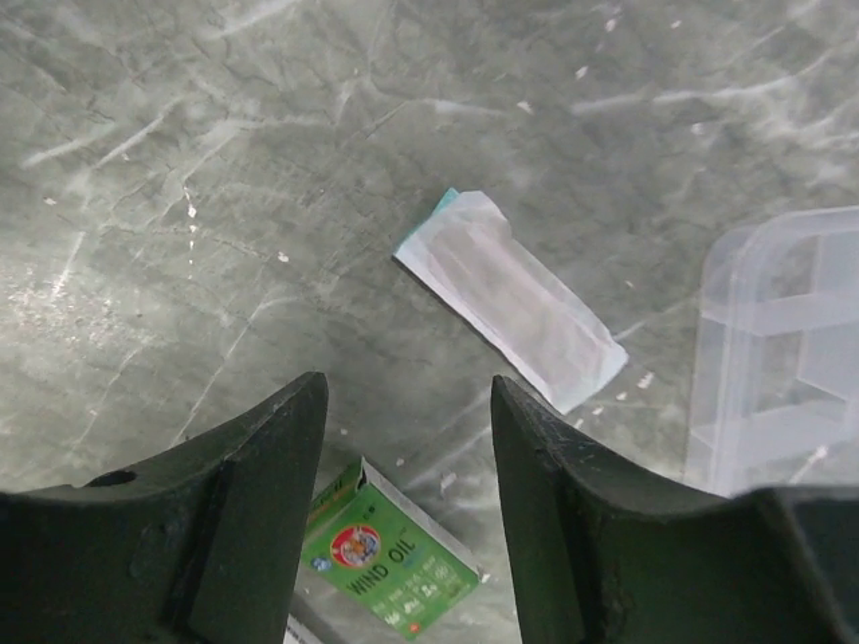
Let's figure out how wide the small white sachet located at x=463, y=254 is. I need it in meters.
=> roughly 0.030 meters
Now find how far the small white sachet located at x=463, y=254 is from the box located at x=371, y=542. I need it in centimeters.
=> My estimate is 9.2 centimeters.
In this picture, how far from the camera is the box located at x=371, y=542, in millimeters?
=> The box located at x=371, y=542 sits about 159 millimeters away.
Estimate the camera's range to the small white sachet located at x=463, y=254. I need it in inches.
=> 6.2 inches or so.
